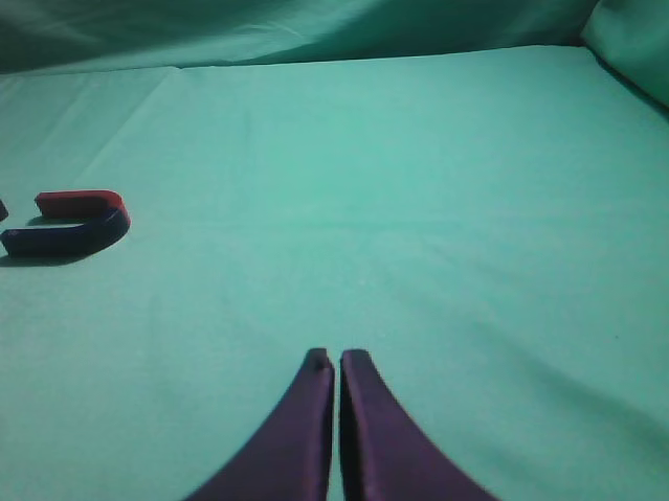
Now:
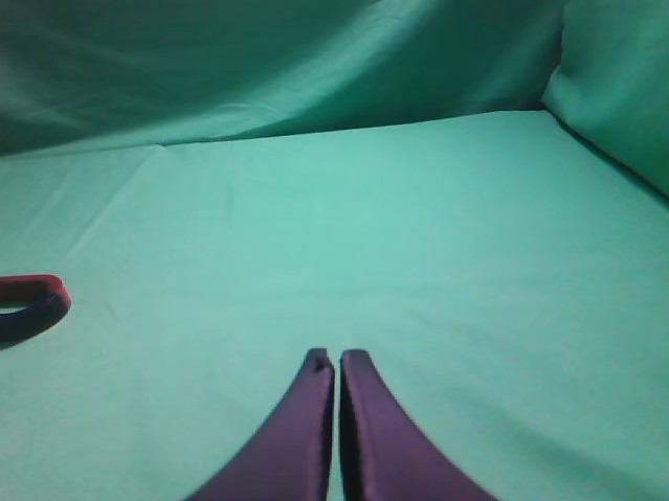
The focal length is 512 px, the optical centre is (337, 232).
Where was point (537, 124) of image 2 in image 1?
[574, 61]
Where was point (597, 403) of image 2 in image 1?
[617, 344]
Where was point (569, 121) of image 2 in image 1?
[609, 59]
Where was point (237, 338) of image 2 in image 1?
[253, 263]
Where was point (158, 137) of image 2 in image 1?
[174, 58]
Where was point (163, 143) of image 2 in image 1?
[179, 65]
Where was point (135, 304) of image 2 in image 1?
[151, 226]
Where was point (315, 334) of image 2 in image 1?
[333, 263]
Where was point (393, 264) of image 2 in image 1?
[414, 198]
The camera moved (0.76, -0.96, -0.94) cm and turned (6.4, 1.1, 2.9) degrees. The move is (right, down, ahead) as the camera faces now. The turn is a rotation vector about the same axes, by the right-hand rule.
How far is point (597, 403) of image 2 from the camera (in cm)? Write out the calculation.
Same point in image 1: (617, 344)
Lens distortion: small
Corrected for the turn = (617, 344) rotated by (-6.4, -1.1, -2.9) degrees = (619, 390)
Shift in x = 619 - 597 = 22 px
Pixels from centre = 619 - 337 = 282 px
Depth = (focal length * move right - pixels from centre * move ahead) / shift = (512 * 0.76 - 282 * (-0.94)) / 22 = (389.12 - (-265.08)) / 22 = 654.2 / 22 = 29.7 cm
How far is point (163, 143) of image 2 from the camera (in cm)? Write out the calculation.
Same point in image 1: (179, 65)
Lens distortion: small
Corrected for the turn = (179, 65) rotated by (-6.4, -1.1, -2.9) degrees = (166, 134)
Shift in y = 134 - 143 = -9 px, too small to triangulate
Depth: about 69.1 cm
